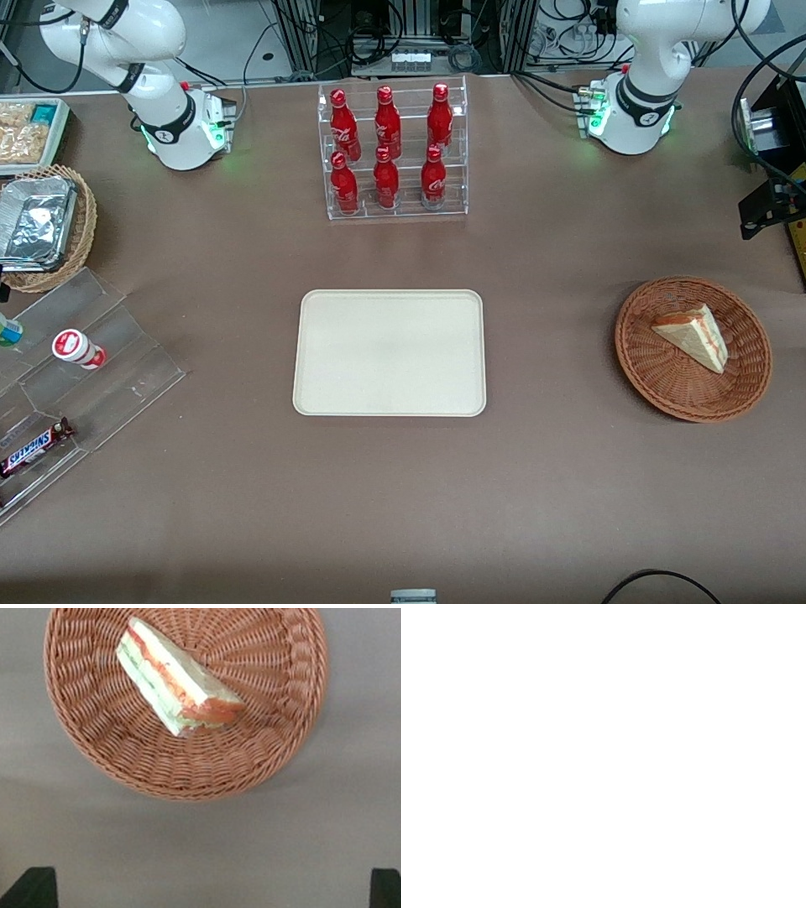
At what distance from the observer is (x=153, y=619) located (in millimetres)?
576

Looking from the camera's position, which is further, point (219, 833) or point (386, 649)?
point (219, 833)

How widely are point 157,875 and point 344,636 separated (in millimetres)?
367

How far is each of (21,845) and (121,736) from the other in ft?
0.653

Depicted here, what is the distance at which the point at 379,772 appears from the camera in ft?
1.991

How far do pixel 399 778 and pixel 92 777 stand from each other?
36.3 centimetres

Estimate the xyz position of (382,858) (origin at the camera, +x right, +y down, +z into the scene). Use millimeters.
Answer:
(220, 121, 637)

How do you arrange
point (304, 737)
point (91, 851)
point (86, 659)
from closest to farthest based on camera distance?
point (304, 737)
point (86, 659)
point (91, 851)

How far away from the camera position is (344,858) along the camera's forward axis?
0.643m

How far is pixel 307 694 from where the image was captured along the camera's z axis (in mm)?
545

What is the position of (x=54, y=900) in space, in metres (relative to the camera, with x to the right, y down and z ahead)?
(-0.041, 0.040, 0.159)

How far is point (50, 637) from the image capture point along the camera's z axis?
0.556 metres

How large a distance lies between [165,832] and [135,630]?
0.814ft

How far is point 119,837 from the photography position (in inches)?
26.50

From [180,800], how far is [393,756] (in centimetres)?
24.8

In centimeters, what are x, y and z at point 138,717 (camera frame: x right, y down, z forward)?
(-7.0, -4.8, 61.4)

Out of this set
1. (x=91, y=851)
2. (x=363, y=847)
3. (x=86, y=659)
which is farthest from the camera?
(x=91, y=851)

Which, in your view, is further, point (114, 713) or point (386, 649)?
point (114, 713)

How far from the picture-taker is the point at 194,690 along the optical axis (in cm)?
49.1

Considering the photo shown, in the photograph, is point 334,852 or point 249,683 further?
point 334,852

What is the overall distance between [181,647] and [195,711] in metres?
0.111

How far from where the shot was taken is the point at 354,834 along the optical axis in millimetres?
633

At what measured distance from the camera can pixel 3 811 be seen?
2.239 feet
